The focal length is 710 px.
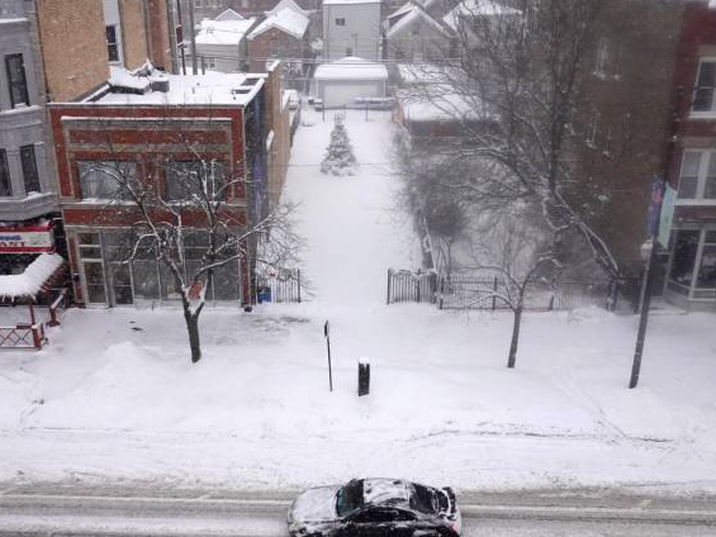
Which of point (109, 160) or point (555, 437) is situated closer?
point (555, 437)

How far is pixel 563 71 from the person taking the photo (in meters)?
26.2

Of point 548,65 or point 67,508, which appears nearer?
point 67,508

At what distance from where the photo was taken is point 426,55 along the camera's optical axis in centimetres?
6075

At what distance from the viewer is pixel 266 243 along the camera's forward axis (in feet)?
90.6

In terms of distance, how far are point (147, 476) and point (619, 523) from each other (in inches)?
426

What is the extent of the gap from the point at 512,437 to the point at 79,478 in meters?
11.0

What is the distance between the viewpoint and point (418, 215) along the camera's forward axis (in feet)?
106

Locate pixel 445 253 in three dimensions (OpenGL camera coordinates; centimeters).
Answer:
(362, 61, -3014)

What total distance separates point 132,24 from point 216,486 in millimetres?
22961

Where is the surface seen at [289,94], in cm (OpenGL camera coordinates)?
(-464, 1175, -4787)

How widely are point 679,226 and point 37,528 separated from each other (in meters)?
22.1

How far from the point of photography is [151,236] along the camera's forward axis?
23102 millimetres

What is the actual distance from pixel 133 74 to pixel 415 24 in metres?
39.9

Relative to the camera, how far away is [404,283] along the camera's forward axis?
86.2 feet

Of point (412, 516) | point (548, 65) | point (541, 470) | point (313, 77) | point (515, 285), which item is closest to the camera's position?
point (412, 516)

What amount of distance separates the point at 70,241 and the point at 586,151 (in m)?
20.4

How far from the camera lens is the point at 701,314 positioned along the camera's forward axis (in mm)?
25940

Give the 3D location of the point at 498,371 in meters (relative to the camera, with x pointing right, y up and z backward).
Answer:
(4.22, -3.12, -21.89)

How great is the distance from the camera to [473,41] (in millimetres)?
54525

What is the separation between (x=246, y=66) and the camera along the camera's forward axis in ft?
207

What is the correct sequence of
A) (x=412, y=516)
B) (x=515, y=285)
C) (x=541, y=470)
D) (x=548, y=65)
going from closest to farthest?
(x=412, y=516) → (x=541, y=470) → (x=515, y=285) → (x=548, y=65)

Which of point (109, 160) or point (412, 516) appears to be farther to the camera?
point (109, 160)
